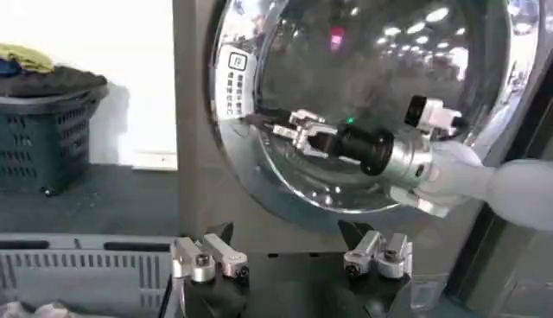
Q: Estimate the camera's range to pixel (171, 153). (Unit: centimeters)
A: approximately 82.7 cm
